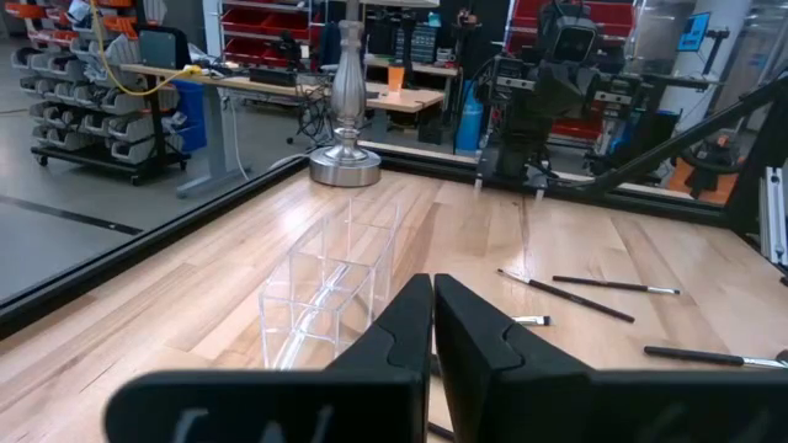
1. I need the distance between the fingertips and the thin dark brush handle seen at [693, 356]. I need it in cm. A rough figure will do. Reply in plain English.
The fingertips are 35 centimetres from the thin dark brush handle seen at [693, 356].
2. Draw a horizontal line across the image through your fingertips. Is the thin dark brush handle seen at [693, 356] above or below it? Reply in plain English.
The thin dark brush handle seen at [693, 356] appears below the fingertips in the image.
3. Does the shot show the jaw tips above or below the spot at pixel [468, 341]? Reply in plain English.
In the shot, the jaw tips are above the spot at pixel [468, 341].
